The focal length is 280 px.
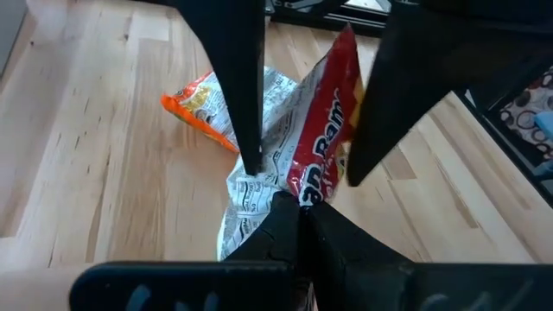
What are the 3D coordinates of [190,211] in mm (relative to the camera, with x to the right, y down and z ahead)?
(-70, 42, 223)

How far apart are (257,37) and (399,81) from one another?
4.6cm

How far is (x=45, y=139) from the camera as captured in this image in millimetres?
226

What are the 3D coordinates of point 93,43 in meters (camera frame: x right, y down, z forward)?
(-0.206, -0.128, 0.310)

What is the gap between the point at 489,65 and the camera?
0.076 meters

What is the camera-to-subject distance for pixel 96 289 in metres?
0.035

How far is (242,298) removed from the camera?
36 mm

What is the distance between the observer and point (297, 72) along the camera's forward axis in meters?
0.381

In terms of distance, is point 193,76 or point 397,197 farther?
point 193,76

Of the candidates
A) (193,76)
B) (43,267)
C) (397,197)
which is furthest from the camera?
(193,76)

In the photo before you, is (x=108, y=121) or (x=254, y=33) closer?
(x=254, y=33)

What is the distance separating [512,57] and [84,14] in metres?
0.423

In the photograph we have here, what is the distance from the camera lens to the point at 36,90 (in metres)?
0.252

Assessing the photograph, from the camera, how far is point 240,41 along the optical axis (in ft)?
0.268

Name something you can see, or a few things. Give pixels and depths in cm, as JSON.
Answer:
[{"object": "packet", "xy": [324, 164], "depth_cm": 10.1}]

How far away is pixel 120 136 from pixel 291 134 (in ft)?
0.665

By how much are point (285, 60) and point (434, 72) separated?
330 mm

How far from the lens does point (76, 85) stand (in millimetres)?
267
